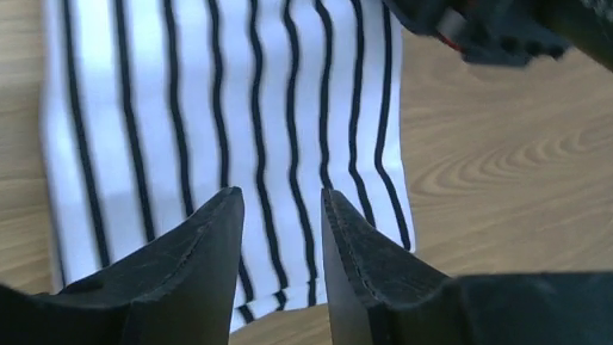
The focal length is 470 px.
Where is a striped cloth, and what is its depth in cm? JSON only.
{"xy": [222, 54], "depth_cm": 21.8}
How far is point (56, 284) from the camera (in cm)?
20.1
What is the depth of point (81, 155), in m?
0.199
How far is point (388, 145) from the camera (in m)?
0.275
